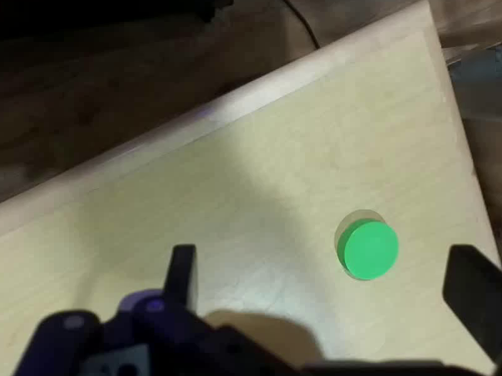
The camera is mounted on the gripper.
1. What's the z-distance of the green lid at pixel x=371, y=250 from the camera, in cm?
approximately 53 centimetres
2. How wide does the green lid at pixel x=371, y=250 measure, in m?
approximately 0.07 metres
